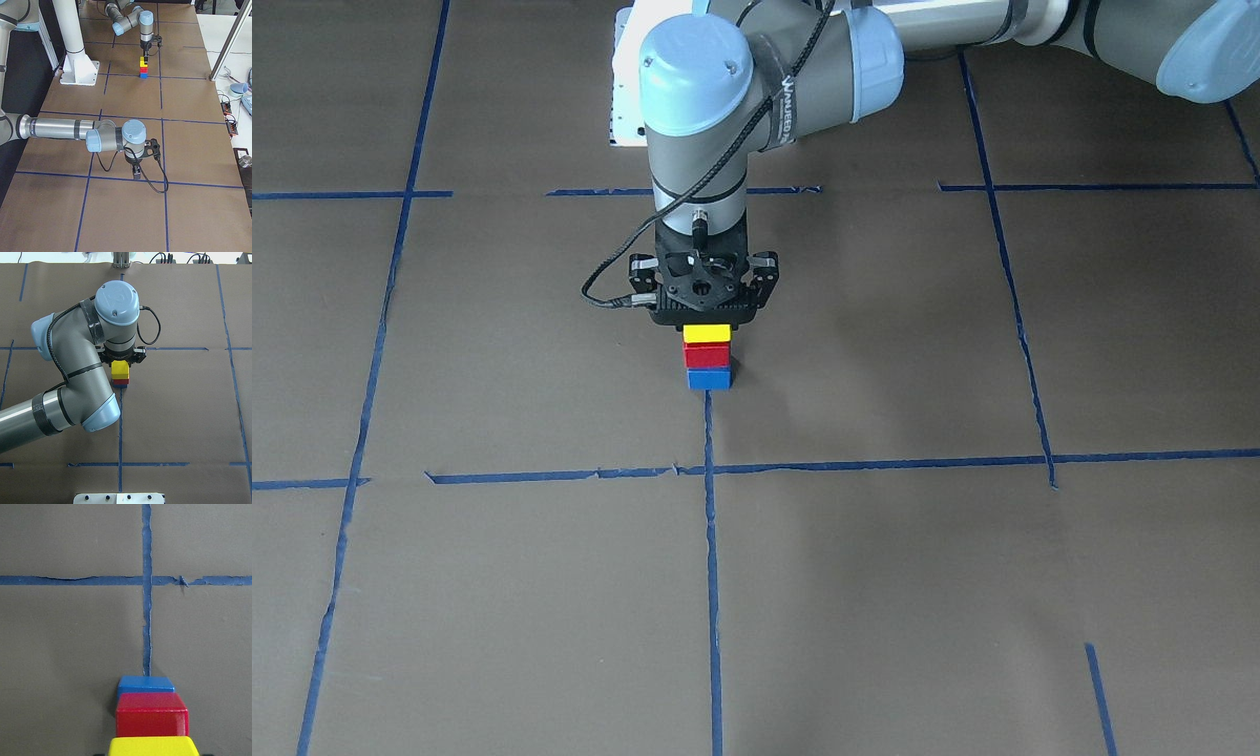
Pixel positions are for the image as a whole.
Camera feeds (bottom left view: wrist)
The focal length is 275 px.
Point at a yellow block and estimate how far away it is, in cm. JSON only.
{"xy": [152, 749], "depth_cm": 15.2}
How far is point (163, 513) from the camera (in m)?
0.293
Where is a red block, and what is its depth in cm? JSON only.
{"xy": [152, 713], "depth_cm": 19.5}
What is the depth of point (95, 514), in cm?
29.3
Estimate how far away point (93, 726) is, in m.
0.285
